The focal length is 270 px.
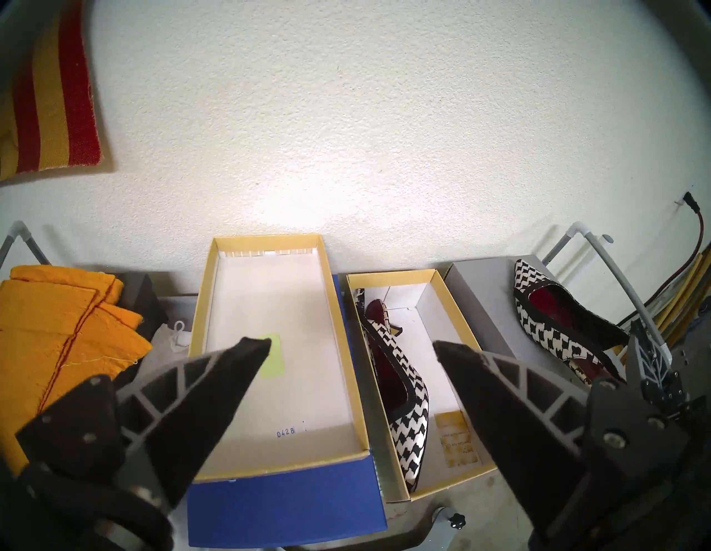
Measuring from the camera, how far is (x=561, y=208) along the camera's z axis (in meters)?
0.438

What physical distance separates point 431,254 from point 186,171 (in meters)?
0.391

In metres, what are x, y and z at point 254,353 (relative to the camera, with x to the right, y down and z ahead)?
(-0.037, 0.030, 0.099)

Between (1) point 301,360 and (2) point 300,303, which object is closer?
(1) point 301,360

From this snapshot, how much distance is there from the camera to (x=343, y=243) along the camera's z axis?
16.69 inches

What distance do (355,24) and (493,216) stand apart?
1.124ft

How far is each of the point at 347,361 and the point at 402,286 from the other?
0.187 metres

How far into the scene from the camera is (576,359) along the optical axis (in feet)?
0.904

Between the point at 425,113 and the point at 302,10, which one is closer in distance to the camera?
the point at 302,10

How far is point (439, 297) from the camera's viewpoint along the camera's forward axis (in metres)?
0.402

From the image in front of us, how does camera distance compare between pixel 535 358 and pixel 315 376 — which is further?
pixel 535 358

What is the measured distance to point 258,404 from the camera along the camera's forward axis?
25.0cm

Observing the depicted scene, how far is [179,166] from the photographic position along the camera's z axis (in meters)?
0.287

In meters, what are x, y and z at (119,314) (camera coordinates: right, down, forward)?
(-0.260, 0.045, 0.264)

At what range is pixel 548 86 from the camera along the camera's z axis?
27.0cm

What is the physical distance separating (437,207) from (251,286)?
11.32 inches

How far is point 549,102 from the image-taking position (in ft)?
0.942

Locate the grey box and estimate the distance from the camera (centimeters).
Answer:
(484, 304), 35.5 centimeters
